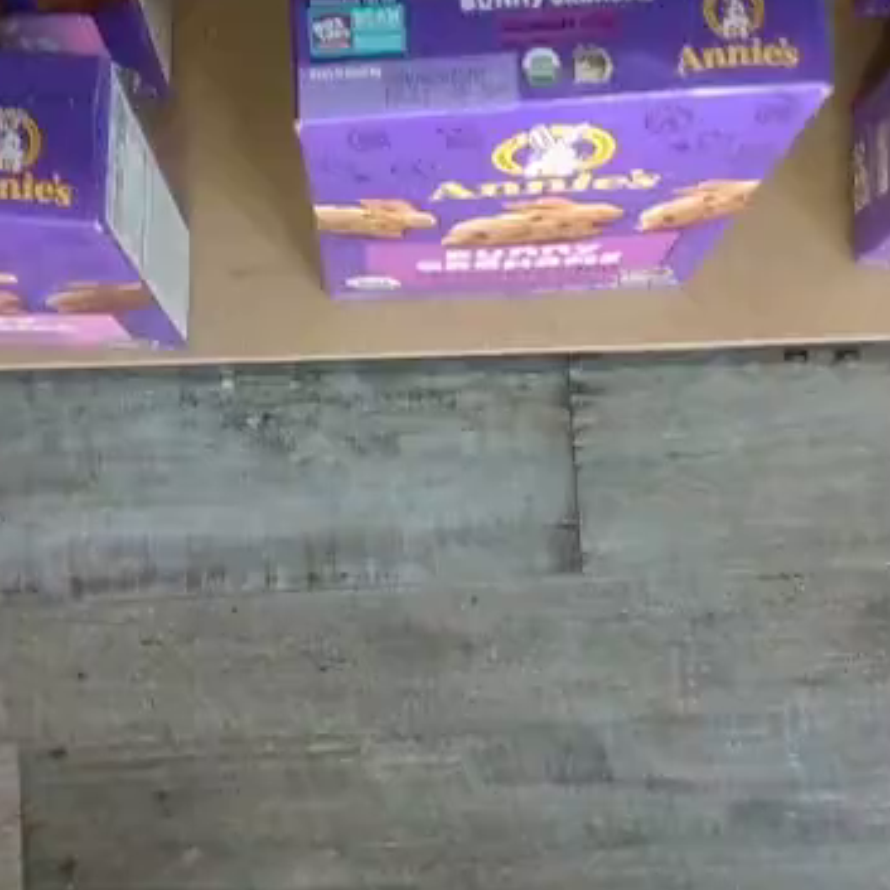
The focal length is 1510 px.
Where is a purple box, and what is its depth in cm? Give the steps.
Pixel: (535, 117)
Edge pixels: (301, 133), (820, 102)
Size in pixels = sqrt((820 - 301)^2 + (133 - 102)^2) = 520 px
True size: about 13.6 cm
Depth = focal length * true size / size in pixels = 1510 * 13.6 / 520 = 39.5 cm
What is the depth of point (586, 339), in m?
0.591
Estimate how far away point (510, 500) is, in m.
0.650
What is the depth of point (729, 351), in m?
0.659
